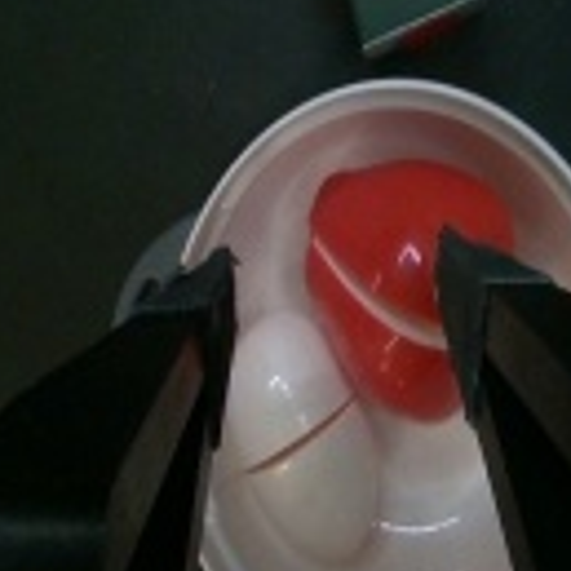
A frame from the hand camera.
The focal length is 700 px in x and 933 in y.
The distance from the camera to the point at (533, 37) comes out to 21.0 cm.
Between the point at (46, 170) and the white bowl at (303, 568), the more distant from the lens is the point at (46, 170).
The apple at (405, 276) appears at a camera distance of 17.6 cm.
